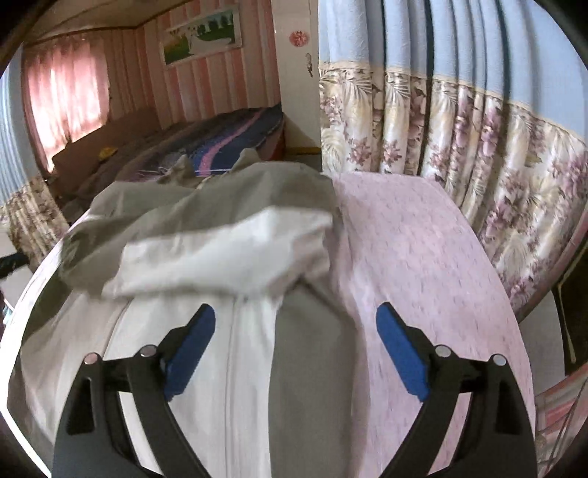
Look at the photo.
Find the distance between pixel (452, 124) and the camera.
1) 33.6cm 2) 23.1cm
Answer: 1
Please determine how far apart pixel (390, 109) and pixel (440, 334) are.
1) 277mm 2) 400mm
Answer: 2
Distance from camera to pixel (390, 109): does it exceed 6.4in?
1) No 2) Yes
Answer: 2
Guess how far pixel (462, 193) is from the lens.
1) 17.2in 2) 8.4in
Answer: 1
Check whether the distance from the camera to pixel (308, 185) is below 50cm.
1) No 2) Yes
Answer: 2
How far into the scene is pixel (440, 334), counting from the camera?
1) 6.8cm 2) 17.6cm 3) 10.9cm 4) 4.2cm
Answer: 2
